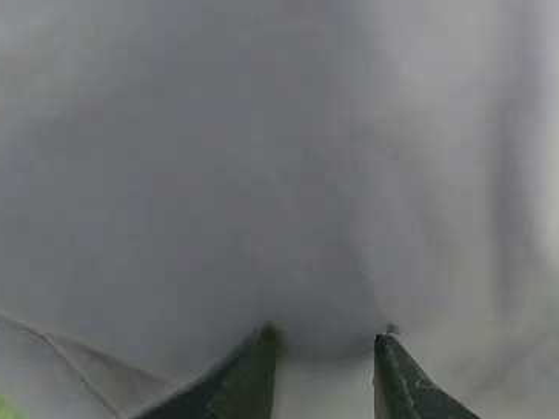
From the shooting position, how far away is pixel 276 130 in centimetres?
13.5

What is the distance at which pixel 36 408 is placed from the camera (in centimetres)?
15.1

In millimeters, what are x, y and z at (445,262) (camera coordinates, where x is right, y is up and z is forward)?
(44, -14, 155)

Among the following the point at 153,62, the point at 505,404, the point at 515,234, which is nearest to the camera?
the point at 153,62

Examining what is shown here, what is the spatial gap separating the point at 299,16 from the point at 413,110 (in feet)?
0.10

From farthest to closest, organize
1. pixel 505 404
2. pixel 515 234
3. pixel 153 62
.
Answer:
pixel 505 404
pixel 515 234
pixel 153 62

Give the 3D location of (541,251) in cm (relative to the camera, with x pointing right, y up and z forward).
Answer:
(7.1, -1.1, 15.6)

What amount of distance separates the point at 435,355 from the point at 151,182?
9.1cm

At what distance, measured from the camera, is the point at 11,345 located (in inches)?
5.68

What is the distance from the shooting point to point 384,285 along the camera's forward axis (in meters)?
0.15

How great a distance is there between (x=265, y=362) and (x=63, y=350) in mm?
53

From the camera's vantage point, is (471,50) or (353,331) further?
(353,331)

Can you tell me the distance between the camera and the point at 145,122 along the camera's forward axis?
13.1 cm

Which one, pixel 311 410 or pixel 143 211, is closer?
pixel 143 211

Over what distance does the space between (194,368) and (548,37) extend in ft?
0.38

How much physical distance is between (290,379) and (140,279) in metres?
0.05

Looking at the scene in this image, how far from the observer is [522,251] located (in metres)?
0.16

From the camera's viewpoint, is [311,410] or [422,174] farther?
[311,410]

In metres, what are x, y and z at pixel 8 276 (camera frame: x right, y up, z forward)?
(-0.059, -0.015, 0.138)

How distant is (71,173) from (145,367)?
0.05 m

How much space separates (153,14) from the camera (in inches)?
4.85

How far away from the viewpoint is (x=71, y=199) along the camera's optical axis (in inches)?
5.31

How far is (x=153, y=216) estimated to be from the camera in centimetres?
14.0
